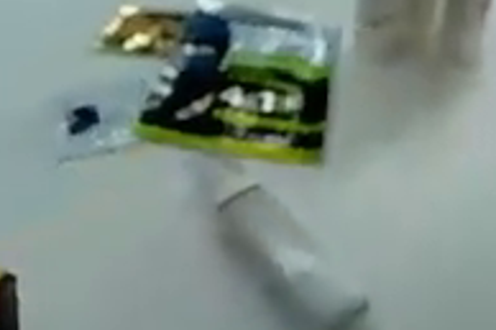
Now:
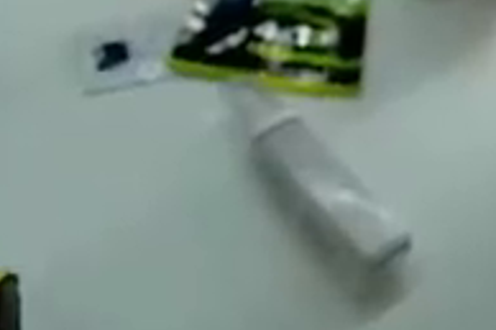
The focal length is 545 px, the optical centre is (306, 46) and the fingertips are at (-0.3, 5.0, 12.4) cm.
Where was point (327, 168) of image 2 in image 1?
[289, 233]
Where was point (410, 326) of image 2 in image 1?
out of view
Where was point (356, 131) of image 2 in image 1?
[319, 196]
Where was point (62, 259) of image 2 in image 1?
[37, 318]
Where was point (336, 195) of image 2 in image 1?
[297, 260]
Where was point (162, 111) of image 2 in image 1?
[130, 177]
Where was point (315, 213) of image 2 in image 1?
[277, 279]
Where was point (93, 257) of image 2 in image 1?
[66, 317]
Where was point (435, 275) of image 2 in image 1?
out of view
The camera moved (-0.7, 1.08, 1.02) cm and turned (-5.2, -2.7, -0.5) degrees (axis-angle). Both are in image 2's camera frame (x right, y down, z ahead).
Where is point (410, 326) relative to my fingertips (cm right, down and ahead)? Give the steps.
In image 1: out of view, so can't triangulate
Depth: about 20.7 cm
Right of the camera: about 4.4 cm
Down from the camera: about 11.9 cm
From the fingertips = (right, down, depth) - fingertips = (4.4, 11.9, 20.7) - (-0.3, 5.0, 12.4) = (4.7, 6.9, 8.3) cm
Between the fingers? no
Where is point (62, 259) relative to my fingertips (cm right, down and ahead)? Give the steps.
In image 1: (37, 318)
Lens distortion: too large to triangulate
Depth: about 21.9 cm
Right of the camera: about -11.3 cm
Down from the camera: about 9.8 cm
From the fingertips = (right, down, depth) - fingertips = (-11.3, 9.8, 21.9) - (-0.3, 5.0, 12.4) = (-11.0, 4.8, 9.5) cm
Between the fingers? no
